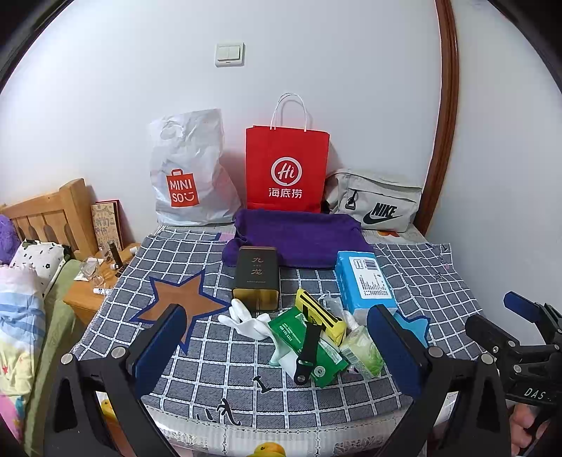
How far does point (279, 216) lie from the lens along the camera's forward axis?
633 mm

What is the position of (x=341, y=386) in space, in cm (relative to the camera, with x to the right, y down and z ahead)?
(9.8, 21.7, 26.8)

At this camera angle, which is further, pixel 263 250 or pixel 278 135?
pixel 278 135

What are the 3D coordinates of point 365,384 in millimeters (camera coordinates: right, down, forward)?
(137, 219, 267)

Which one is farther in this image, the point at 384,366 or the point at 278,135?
the point at 278,135

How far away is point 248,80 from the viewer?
1.706ft

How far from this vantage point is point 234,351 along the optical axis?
1.009 ft

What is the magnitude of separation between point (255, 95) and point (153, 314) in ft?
2.126

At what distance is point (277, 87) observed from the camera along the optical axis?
21.19 inches

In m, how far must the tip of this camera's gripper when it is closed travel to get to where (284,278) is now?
0.330

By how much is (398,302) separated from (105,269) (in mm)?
968

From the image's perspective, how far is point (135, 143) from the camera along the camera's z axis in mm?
592

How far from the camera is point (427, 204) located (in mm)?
737

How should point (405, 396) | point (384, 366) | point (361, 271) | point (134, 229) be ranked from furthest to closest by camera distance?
point (134, 229) > point (361, 271) > point (384, 366) > point (405, 396)

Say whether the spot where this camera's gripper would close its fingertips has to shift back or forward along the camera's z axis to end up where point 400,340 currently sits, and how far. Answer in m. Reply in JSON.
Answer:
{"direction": "back", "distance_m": 0.057}

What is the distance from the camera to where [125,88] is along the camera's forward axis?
46.4 centimetres

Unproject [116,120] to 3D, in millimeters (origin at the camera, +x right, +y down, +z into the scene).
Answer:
(-588, -455, 525)

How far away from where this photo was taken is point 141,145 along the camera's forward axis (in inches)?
23.60

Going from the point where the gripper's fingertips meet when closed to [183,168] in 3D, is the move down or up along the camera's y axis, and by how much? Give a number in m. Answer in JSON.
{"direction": "up", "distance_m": 0.222}

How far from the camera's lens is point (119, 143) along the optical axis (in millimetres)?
579

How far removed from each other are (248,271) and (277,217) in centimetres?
28.8

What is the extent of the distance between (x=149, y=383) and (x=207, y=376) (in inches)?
10.00

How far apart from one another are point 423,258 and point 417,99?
1.904 ft

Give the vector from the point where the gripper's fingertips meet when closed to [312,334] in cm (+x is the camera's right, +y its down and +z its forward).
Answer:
(5.0, 9.4, 15.5)

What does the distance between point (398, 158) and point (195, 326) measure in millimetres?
830

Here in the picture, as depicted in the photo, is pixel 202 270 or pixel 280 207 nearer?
pixel 202 270

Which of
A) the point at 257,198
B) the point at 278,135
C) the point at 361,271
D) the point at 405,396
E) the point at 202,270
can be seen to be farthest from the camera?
the point at 257,198
